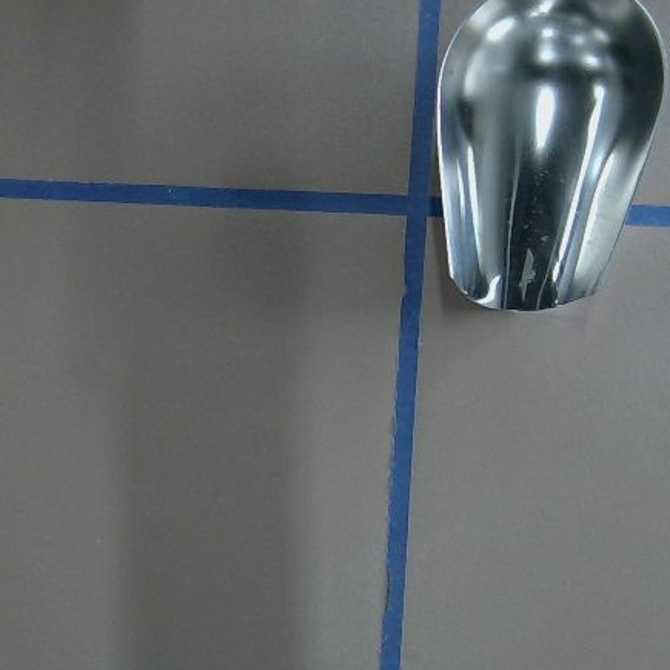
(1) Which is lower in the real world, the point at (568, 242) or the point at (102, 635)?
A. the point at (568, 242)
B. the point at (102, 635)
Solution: B
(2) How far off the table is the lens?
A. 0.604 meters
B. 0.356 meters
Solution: B
